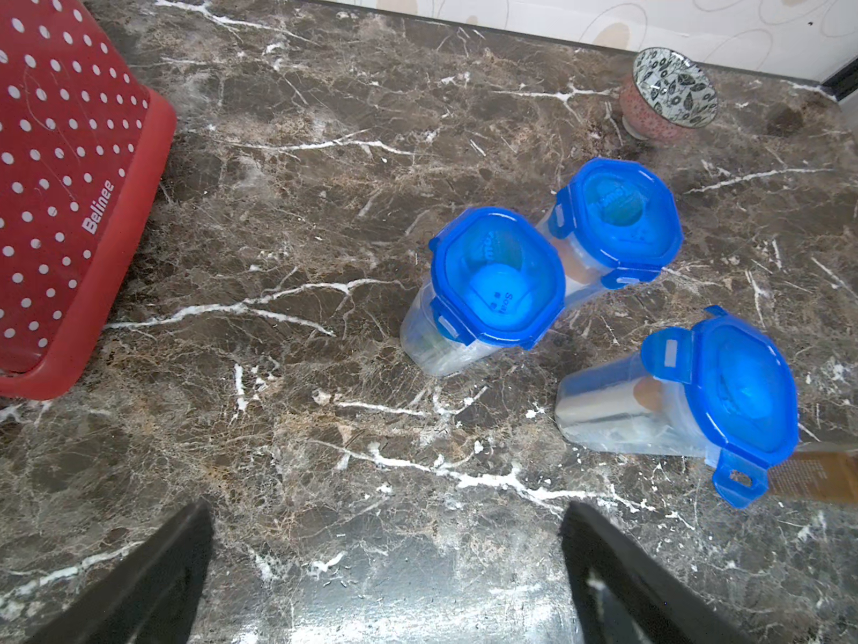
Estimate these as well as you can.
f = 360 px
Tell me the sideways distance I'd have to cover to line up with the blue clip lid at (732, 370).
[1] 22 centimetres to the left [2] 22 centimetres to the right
[2]

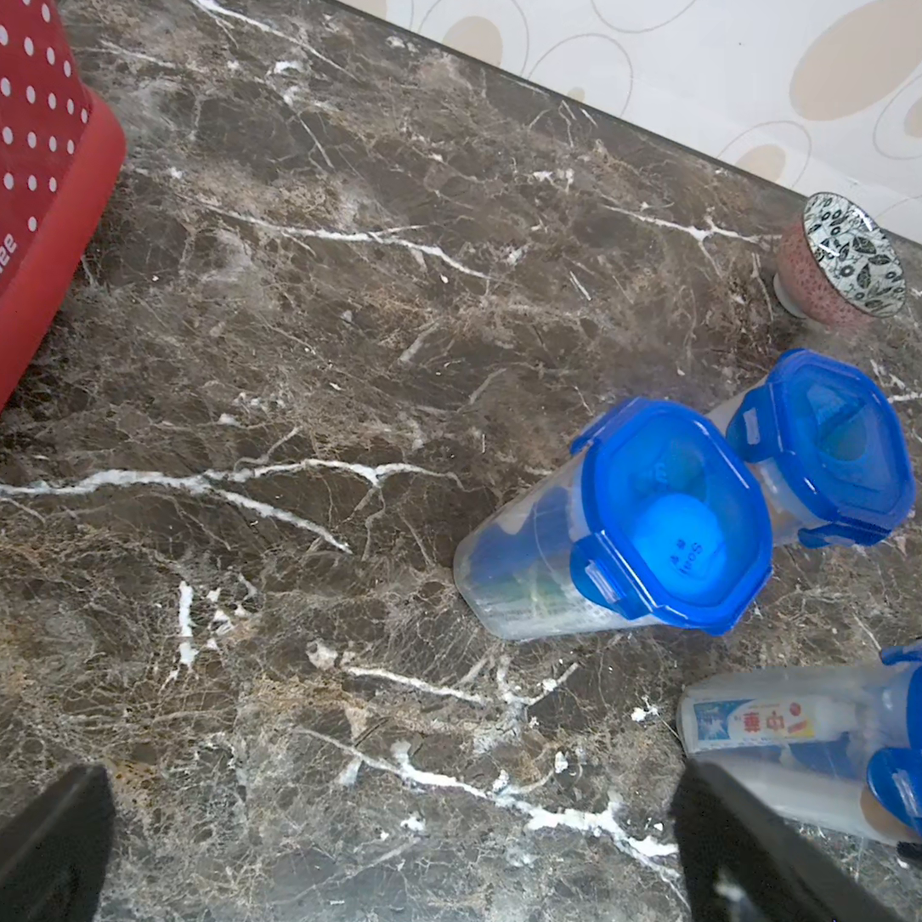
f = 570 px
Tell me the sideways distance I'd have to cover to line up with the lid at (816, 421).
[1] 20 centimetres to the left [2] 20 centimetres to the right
[2]

